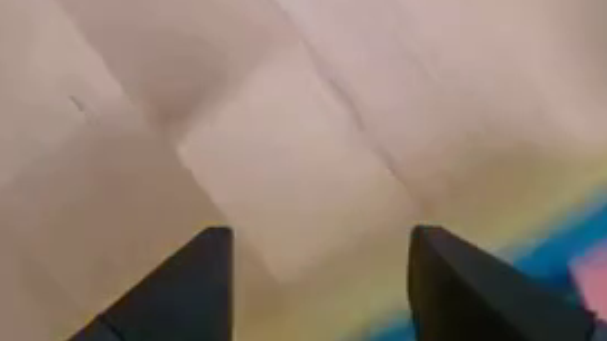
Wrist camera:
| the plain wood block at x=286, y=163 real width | 44 mm |
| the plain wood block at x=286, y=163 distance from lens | 203 mm |
